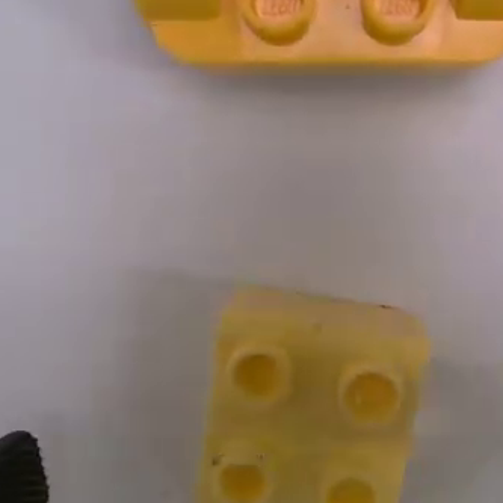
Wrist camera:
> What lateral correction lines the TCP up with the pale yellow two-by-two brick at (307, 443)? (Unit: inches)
0.1 inches to the left
